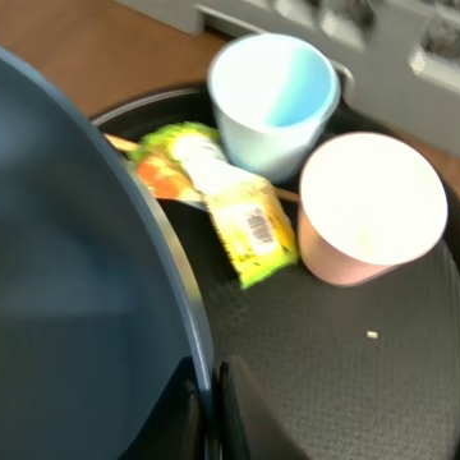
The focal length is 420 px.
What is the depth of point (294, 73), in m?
0.280
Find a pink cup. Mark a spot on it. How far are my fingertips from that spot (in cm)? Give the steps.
Where the fingertips would meet: pixel (209, 377), depth ≈ 9.5 cm
Pink cup: pixel (372, 217), depth ≈ 22.0 cm
Forward = object depth - fingertip depth = 22.0 - 9.5 = 12.5 cm
Right of the fingertips ≈ 8.5 cm
Down from the fingertips ≈ -4.0 cm
Distance = √(forward² + right² + down²) = √(12.5² + 8.5² + (-4.0)²) = 15.6 cm
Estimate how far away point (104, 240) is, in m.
0.124
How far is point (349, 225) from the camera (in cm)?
21.9
